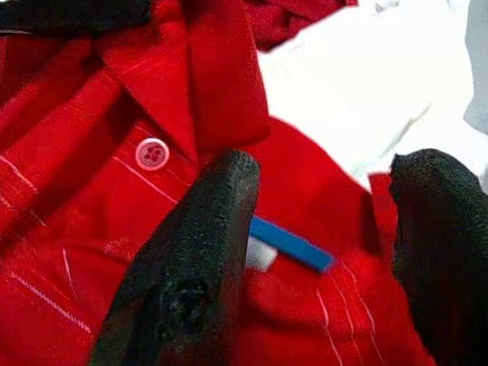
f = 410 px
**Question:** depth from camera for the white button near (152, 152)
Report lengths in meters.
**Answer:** The white button near (152, 152) sits about 0.145 meters away.

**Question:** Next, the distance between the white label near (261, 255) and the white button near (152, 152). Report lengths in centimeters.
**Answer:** That's roughly 5.3 centimeters.

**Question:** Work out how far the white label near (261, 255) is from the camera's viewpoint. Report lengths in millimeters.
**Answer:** Roughly 135 millimeters from the viewpoint.

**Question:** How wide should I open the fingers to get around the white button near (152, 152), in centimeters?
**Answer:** 1.1 centimeters or so.

